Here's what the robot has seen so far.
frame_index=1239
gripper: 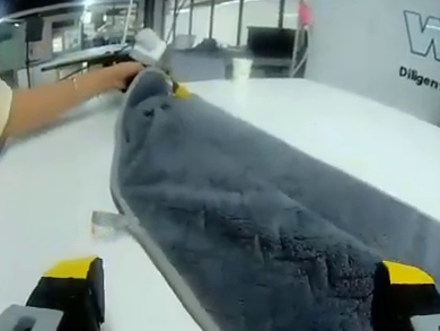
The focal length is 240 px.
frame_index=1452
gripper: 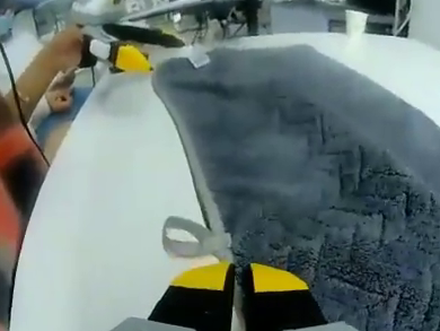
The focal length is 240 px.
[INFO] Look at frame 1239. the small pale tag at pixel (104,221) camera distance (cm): 19.8
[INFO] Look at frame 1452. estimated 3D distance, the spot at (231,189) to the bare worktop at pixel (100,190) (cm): 11.1
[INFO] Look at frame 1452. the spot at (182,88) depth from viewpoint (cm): 32.3
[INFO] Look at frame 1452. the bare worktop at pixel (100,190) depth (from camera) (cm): 18.6
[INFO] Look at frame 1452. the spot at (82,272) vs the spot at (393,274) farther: spot at (82,272)
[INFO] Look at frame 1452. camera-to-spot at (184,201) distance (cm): 16.7
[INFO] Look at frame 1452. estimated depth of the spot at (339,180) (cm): 16.2
